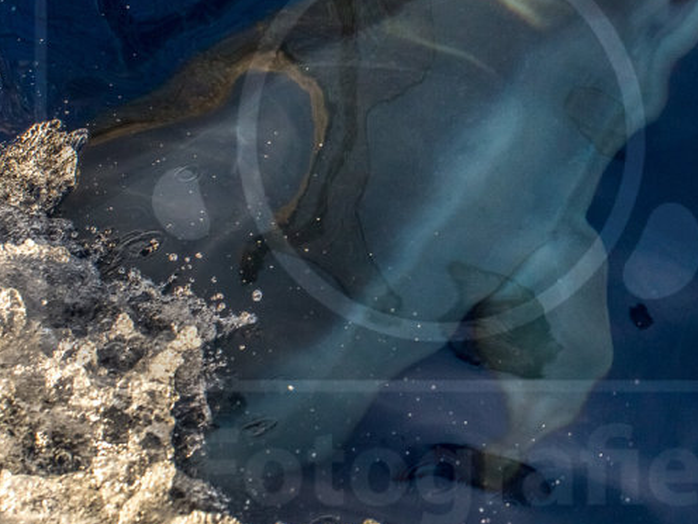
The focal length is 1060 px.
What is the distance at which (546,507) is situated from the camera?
3513 millimetres

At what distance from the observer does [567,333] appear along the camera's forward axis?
3.81 m

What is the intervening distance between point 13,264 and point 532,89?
2.02 m

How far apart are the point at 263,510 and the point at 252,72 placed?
5.56 feet

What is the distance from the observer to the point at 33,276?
153 inches

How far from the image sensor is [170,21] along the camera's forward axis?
14.7ft

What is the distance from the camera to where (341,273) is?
3816 millimetres

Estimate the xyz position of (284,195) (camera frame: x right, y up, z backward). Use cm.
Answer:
(-23, 25, -390)

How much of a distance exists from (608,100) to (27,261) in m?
2.28

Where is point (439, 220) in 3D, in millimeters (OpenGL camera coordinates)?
(337, 154, -3897)

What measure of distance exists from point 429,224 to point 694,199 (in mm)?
1061

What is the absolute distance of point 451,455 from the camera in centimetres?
362

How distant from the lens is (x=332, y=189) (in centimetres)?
388

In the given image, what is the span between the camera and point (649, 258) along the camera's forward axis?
3.95 metres

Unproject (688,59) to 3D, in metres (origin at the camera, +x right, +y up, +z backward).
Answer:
(1.39, 0.83, -4.21)

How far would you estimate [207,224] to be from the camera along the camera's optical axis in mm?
3908

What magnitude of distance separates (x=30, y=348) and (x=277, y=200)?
98 centimetres
